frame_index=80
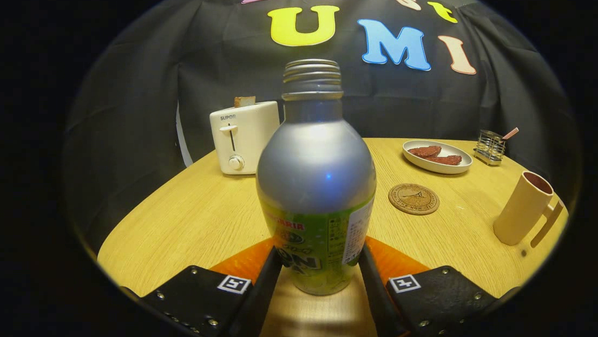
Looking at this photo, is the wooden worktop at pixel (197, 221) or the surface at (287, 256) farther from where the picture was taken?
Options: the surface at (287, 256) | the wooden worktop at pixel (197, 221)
the wooden worktop at pixel (197, 221)
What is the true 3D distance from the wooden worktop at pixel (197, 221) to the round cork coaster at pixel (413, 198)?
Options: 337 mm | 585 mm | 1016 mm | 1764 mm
337 mm
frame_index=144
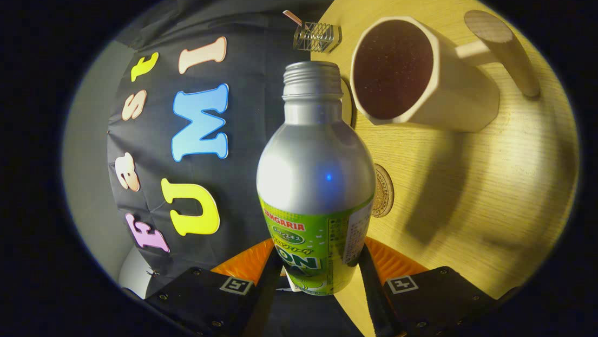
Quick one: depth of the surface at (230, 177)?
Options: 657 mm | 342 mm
657 mm
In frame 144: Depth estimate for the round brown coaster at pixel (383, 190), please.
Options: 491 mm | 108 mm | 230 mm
230 mm
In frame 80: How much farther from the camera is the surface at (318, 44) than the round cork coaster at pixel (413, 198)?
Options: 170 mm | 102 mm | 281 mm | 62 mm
281 mm
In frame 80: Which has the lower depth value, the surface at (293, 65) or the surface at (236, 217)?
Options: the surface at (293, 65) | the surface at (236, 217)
the surface at (293, 65)
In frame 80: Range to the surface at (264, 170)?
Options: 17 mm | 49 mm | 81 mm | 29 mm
81 mm
